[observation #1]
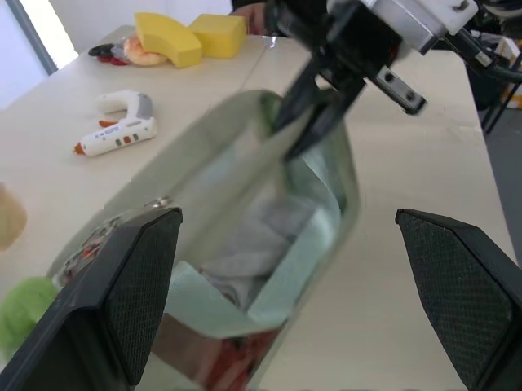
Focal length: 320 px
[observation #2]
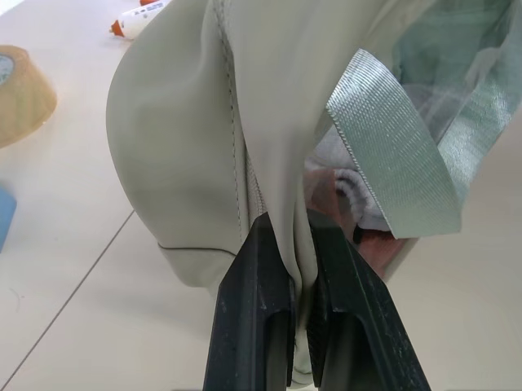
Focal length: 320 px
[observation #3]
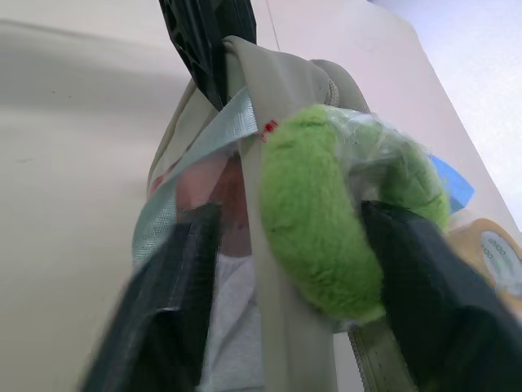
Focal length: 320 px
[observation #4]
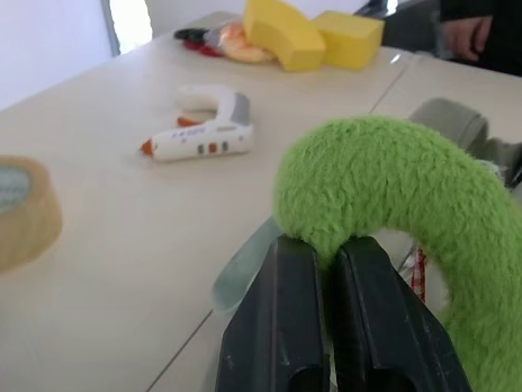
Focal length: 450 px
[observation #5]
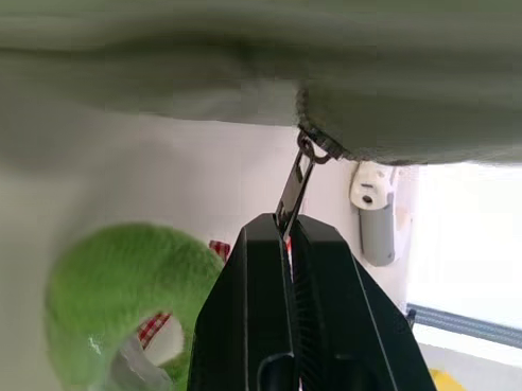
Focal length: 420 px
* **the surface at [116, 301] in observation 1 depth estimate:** 6.0 centimetres.
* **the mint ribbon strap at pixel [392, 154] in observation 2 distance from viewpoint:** 8.4 centimetres.
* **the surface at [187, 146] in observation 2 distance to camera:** 10.0 centimetres.
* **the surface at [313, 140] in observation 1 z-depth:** 22.2 centimetres.
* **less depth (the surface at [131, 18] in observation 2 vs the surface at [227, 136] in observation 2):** The surface at [227, 136] in observation 2.
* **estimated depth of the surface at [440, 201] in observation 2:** 9.5 centimetres.
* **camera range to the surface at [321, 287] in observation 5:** 6.8 centimetres.
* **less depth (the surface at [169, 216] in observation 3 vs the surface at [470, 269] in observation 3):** The surface at [470, 269] in observation 3.
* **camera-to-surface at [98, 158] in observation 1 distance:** 45.6 centimetres.
